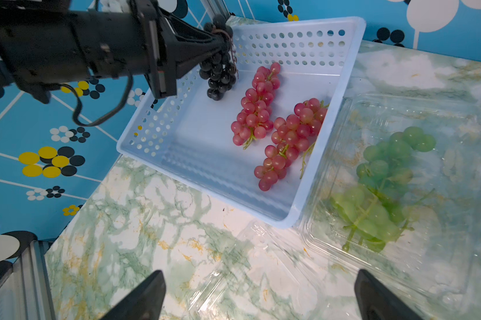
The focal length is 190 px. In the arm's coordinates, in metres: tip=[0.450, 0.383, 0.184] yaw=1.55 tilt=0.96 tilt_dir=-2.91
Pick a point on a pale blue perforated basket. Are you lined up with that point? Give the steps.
Pale blue perforated basket: at (282, 45)
Where the gripper would land if lowered straight down: (301, 275)
Gap right in the image: about 0.008 m, ignoring height (the point only appears left of the landing spot because of the viewpoint)
Gap up in the image: about 0.308 m
Image right, in the arm's axes = (cos(yaw), sin(yaw)) = (cos(1.55), sin(1.55)) = (0.021, 1.000)
Image up, in the arm's axes = (-sin(yaw), cos(yaw)) = (-1.000, 0.021)
Move = gap right * image right + gap up * image up = 0.008 * (0.021, 1.000) + 0.308 * (-1.000, 0.021) = (-0.308, 0.014) m
Target = tip + move = (0.450, 0.383) + (-0.308, 0.014) = (0.142, 0.397) m
Length of the move = sqrt((-0.308)^2 + 0.014^2) = 0.308 m
Lined up (within 0.02 m)? 0.308 >= 0.02, so no
